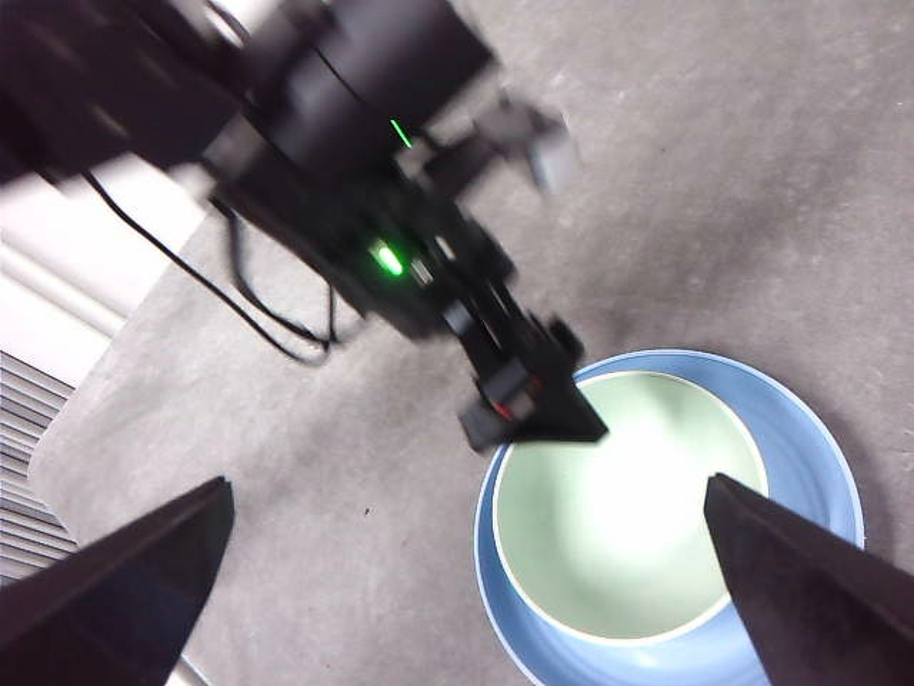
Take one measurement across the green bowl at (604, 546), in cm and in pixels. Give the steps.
True span ≈ 13.5 cm
Opposite edges: (578, 635), (671, 376)
Apparent span = √((671 − 578)² + (635 − 376)²) = 275 px
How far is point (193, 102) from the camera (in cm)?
20.1
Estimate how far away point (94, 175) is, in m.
0.211
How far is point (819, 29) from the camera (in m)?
0.487
